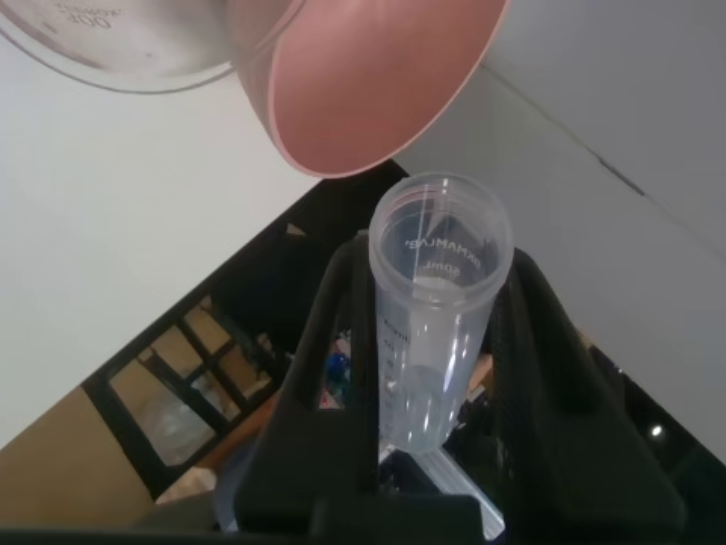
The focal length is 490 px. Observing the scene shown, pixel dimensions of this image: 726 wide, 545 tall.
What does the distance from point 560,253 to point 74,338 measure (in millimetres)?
483

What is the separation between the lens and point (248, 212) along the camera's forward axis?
364mm

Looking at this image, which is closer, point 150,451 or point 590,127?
point 590,127

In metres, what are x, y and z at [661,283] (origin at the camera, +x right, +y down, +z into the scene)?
(0.277, 0.010, 0.438)

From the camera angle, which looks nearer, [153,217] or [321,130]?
[321,130]

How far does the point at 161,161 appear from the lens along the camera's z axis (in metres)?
0.274

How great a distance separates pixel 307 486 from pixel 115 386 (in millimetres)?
1054

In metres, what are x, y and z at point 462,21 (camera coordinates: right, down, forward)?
(0.054, -0.136, 0.265)

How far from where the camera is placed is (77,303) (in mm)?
311

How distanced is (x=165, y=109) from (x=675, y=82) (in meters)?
0.291

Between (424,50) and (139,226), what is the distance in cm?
19.6

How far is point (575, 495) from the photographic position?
6.5cm

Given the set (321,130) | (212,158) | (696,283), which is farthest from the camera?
(696,283)

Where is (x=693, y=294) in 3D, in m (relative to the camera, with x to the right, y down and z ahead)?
(0.288, 0.019, 0.409)

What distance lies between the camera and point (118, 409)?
2.957 ft

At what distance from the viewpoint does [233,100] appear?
277 millimetres

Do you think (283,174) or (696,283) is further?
(696,283)

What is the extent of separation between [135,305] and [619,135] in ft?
1.217

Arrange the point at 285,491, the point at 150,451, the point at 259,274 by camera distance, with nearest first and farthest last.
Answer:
the point at 285,491, the point at 150,451, the point at 259,274

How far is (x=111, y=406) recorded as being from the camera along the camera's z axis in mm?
902

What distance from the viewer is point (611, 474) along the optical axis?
6.8 cm

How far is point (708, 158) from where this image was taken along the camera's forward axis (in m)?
0.303

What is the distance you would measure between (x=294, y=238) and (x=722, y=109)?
0.836 m
